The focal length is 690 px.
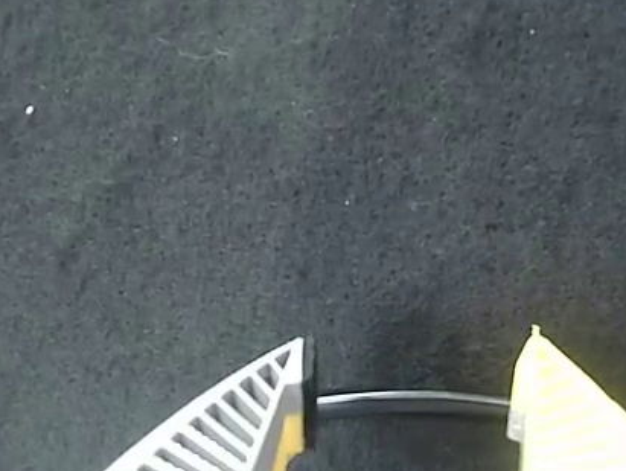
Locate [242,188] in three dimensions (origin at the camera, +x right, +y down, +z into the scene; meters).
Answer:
(-0.015, -0.010, 0.150)

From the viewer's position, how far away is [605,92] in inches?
5.12

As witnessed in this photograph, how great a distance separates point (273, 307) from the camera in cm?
14.6

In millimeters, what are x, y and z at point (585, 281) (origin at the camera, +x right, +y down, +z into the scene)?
(52, 9, 129)

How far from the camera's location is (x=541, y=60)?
13.4 cm

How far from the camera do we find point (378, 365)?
0.139m

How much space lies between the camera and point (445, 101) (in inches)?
5.46

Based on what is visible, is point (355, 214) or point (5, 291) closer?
point (355, 214)

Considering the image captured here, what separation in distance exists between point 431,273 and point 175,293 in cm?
5.6

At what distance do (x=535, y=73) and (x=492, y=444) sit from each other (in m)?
0.072

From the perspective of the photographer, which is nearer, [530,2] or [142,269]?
[530,2]

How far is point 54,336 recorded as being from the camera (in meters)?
0.162

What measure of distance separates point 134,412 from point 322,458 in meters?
0.044

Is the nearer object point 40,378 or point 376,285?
point 376,285

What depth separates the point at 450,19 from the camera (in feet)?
0.458

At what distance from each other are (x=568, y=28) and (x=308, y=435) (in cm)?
9.1

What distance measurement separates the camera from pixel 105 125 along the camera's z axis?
16.1 cm

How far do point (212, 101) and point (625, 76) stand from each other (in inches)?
3.32

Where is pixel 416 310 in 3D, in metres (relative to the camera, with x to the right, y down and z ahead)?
(0.021, 0.015, 0.138)

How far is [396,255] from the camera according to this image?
13.9cm

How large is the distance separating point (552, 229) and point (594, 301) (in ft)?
0.051
